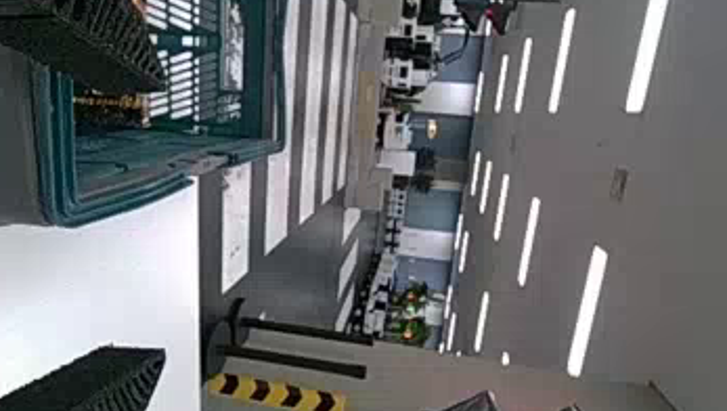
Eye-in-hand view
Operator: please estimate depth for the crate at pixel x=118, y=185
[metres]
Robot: 0.218 metres
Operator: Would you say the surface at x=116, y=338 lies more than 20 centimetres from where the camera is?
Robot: Yes
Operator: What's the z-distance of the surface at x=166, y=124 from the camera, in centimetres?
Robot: 45.6 centimetres
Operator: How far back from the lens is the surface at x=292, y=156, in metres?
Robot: 3.739 metres
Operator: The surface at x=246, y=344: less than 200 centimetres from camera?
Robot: No
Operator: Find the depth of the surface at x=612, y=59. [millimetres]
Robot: 4408 millimetres
